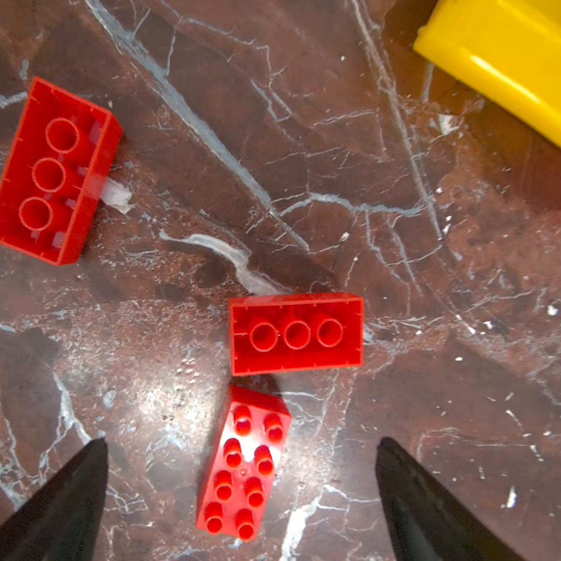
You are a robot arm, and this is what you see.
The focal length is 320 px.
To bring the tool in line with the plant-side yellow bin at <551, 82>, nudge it right.
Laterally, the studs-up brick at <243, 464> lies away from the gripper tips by three millimetres right.
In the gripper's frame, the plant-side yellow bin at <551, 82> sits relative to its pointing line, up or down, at ninety-eight millimetres up.
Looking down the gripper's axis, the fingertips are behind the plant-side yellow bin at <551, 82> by ninety-three millimetres.
